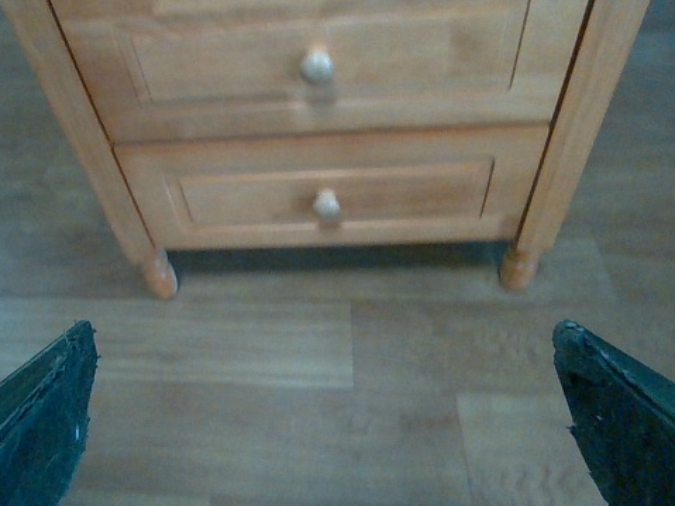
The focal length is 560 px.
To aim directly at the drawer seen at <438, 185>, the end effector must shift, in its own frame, down.
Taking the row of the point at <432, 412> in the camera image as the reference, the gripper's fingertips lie above it.
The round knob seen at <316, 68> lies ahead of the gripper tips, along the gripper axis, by 333 mm.
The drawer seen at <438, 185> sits 440 mm from the gripper's fingertips.
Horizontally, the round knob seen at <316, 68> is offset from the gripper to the right.
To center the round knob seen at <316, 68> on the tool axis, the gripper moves 26 mm to the right and 47 mm down.
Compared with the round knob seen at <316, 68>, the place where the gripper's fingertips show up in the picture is lower.
